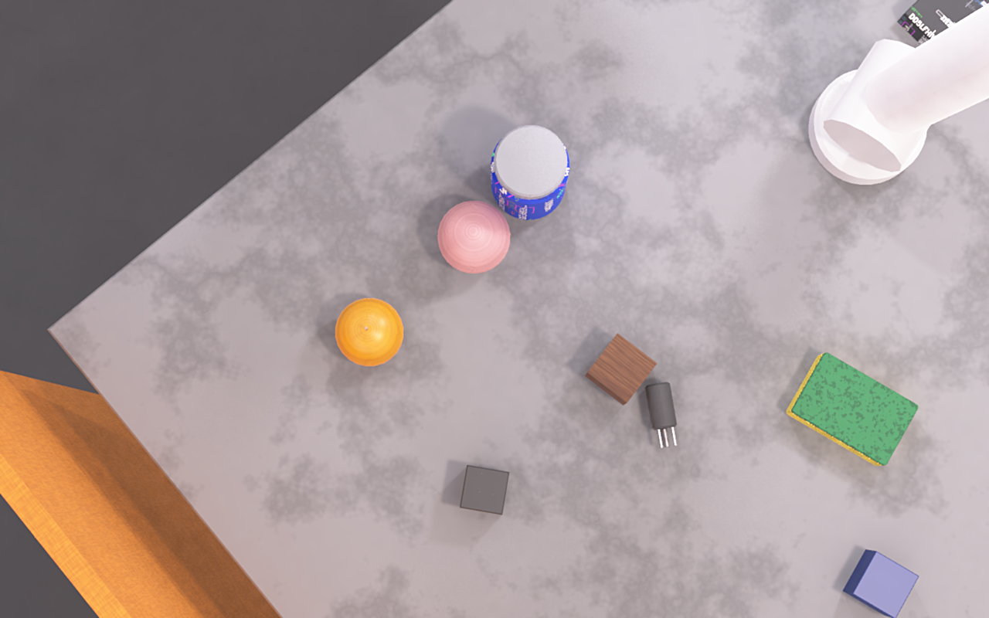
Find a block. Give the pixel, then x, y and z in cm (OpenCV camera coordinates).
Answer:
(881, 583), at (34.4, 24.4, 145.3)

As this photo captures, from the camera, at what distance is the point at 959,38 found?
3.913 ft

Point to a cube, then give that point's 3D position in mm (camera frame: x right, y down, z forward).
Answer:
[620, 369], at (114, 55, 1474)

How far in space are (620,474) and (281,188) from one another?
41.6cm

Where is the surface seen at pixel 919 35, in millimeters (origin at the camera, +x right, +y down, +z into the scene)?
(400, -257, 1539)

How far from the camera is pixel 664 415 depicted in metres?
1.48

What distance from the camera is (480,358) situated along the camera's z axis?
152.0 cm

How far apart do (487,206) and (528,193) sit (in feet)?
0.23

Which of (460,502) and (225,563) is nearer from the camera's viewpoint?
(460,502)

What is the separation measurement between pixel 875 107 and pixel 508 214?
0.35 meters

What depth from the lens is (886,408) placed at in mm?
1480

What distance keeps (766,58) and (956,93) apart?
33.3 centimetres

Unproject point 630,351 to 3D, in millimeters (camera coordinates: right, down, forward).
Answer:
(122, 39, 1475)

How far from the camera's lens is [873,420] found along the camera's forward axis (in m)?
1.48

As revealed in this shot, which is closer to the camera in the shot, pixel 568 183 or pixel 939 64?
pixel 939 64

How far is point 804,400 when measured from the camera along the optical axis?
58.32 inches

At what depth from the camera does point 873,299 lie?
5.005 feet

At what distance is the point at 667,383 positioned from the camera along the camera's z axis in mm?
1489

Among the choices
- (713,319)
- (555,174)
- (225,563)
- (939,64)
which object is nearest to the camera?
(939,64)
